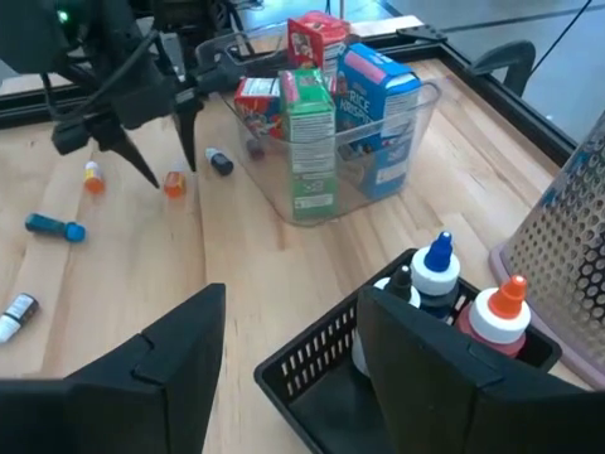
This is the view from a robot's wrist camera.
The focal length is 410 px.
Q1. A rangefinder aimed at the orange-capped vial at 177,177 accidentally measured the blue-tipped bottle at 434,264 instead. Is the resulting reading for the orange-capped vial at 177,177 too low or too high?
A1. too low

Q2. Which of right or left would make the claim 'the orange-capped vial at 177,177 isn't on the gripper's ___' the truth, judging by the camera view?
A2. right

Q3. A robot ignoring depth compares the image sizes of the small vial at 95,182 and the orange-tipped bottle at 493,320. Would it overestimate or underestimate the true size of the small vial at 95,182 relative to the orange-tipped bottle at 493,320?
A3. underestimate

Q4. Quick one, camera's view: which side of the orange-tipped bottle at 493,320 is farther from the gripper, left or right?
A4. right

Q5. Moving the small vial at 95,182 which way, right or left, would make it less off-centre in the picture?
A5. right

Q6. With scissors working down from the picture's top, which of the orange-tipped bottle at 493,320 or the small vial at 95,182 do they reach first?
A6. the small vial

